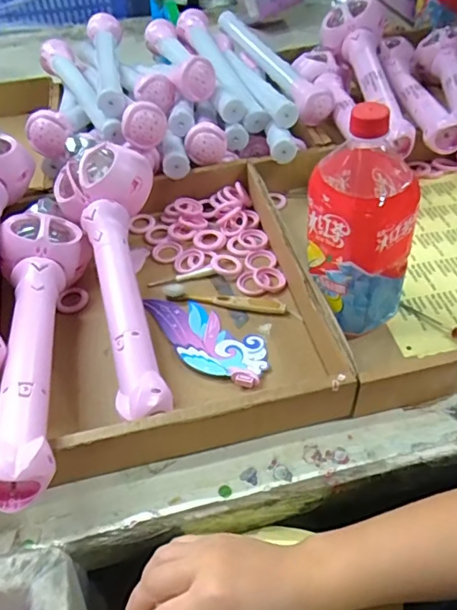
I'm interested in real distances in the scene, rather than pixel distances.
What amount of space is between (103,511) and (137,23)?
1.136 meters

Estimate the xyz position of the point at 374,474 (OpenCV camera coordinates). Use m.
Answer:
(0.123, 0.142, 0.421)

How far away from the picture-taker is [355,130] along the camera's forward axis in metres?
0.388

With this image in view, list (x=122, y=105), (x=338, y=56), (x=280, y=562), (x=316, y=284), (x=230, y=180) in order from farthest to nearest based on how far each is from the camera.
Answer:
(x=338, y=56), (x=230, y=180), (x=122, y=105), (x=316, y=284), (x=280, y=562)

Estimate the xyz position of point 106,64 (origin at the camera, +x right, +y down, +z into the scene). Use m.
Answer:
(-0.168, -0.330, 0.692)

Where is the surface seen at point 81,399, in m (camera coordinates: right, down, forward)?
(-0.142, 0.091, 0.487)

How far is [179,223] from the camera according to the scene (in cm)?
64.8

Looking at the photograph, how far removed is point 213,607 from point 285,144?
20.61 inches

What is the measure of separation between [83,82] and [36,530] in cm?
59.3

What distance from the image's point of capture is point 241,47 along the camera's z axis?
2.688ft

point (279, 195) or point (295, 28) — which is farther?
point (295, 28)

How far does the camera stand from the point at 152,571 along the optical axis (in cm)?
34.2

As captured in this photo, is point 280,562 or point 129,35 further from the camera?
point 129,35

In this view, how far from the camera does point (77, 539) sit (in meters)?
0.396

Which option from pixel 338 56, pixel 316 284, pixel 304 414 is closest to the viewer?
pixel 304 414

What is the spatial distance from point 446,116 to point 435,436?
0.422m

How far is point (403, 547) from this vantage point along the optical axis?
35.4 cm

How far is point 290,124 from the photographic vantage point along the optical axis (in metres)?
0.675

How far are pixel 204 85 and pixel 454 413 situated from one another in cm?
49.2

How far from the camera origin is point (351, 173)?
1.580 feet

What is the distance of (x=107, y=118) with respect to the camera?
62.3 centimetres

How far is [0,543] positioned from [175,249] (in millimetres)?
361

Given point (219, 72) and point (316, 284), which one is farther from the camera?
point (219, 72)
